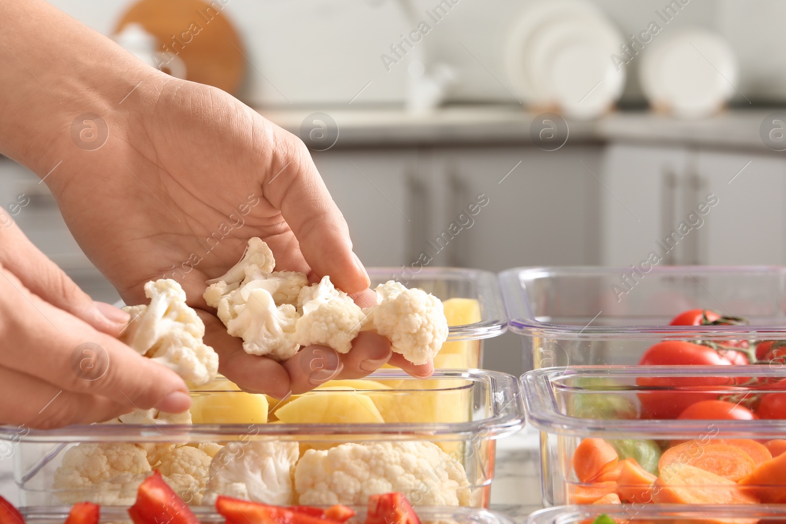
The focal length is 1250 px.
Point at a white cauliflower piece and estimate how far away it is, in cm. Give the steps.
Location: (380, 474)
Edge pixels: (294, 474), (465, 474)
Apparent size = 465 - 294 = 171 px
Actual size: about 6.9 cm
Depth = focal length * actual size / apparent size = 1250 * 6.9 / 171 = 50.4 cm
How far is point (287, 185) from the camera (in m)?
0.639
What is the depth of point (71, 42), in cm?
67.9
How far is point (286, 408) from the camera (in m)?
0.558
